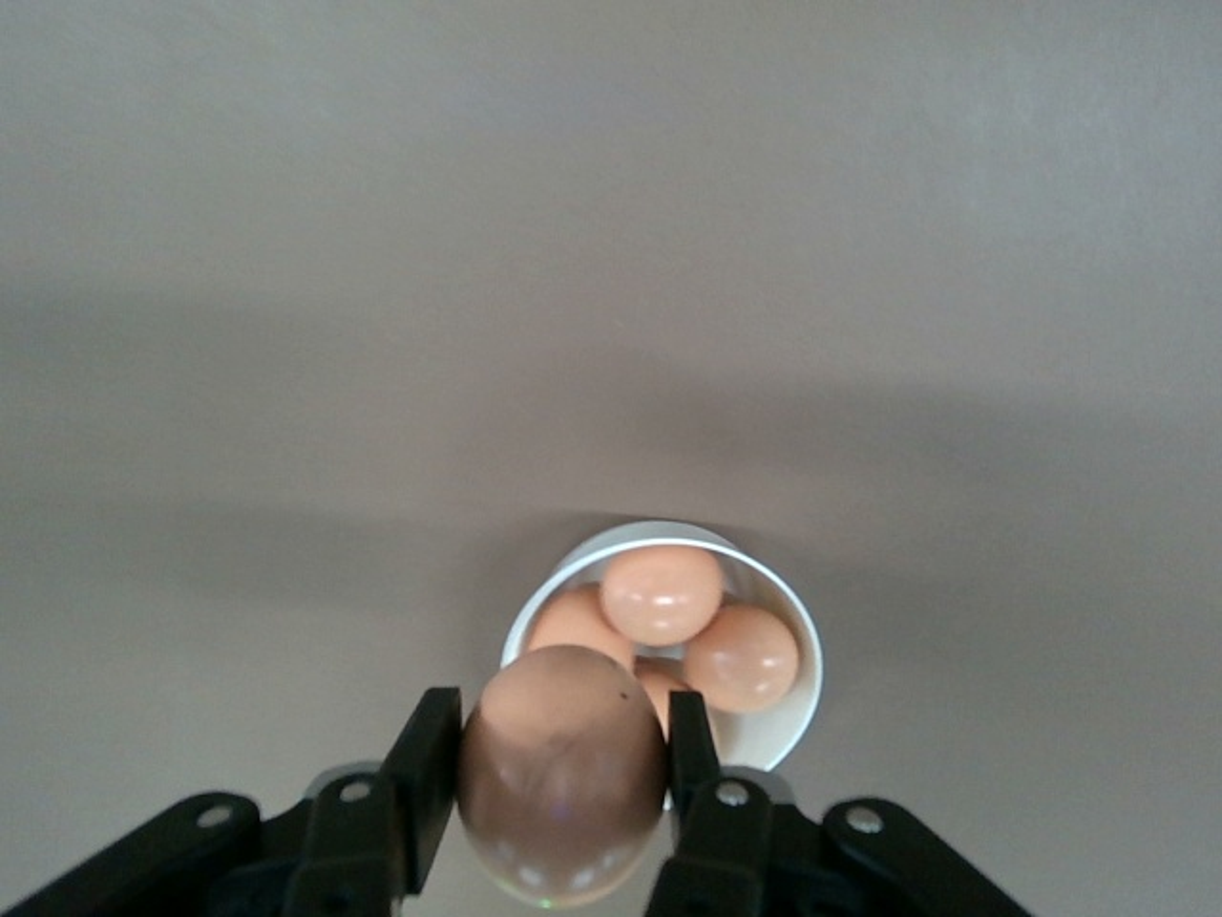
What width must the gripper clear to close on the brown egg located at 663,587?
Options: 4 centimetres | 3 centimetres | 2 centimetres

4 centimetres

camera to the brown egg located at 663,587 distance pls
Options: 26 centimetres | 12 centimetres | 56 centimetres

26 centimetres

